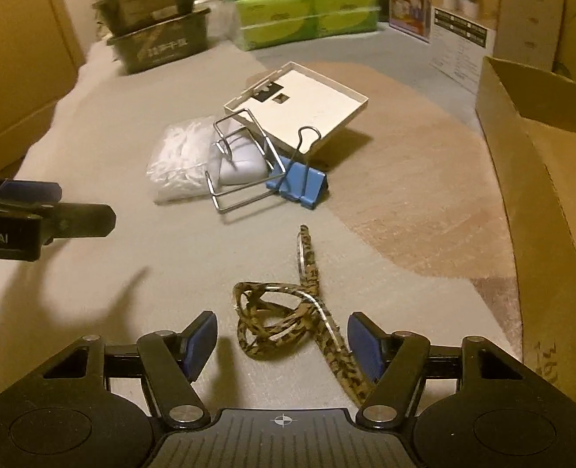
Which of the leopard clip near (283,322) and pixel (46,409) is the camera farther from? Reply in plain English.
The leopard clip near (283,322).
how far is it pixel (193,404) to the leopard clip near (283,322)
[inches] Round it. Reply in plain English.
Roughly 4 inches.
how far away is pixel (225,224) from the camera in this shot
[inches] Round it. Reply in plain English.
It's roughly 9 inches from the lens.
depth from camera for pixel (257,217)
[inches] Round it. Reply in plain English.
The depth is 9 inches.
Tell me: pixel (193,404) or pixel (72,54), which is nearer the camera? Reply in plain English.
The closer one is pixel (193,404).
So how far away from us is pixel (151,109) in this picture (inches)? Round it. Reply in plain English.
I'd say 15 inches.
